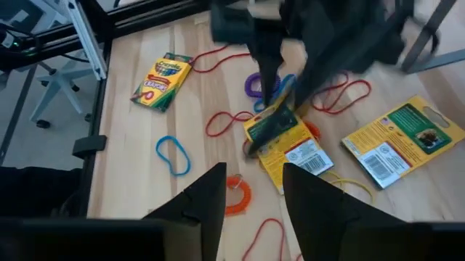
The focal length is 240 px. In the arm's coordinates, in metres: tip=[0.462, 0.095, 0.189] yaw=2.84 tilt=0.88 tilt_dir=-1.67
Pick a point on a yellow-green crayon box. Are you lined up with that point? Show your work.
Yellow-green crayon box: at (157, 90)
Going straight down, the gripper lands at: (280, 224)
Offset right in the image ≈ -0.185 m
Offset up in the image ≈ 0.216 m
Image right, in the arm's axes = (cos(yaw), sin(yaw)) = (cos(2.84), sin(2.84)) = (-0.955, 0.297)
Image up, in the arm's axes = (-sin(yaw), cos(yaw)) = (-0.297, -0.955)
Move = offset right * image right + offset up * image up = -0.185 * (-0.955, 0.297) + 0.216 * (-0.297, -0.955) = (0.113, -0.261) m
Target = tip + move = (0.462, 0.095) + (0.113, -0.261) = (0.575, -0.166) m
Distance to move = sqrt(0.113^2 + (-0.261)^2) = 0.284 m
Lined up (within 0.02 m)? 0.284 >= 0.02, so no
